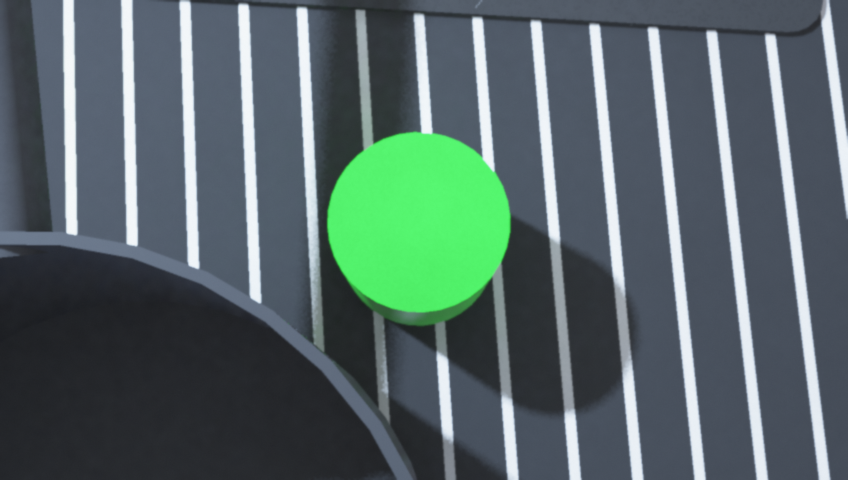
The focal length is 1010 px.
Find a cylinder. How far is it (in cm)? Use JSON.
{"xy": [418, 227], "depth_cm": 29.0}
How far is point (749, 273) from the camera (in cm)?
34.6
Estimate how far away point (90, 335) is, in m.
0.338
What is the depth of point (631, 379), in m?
0.340
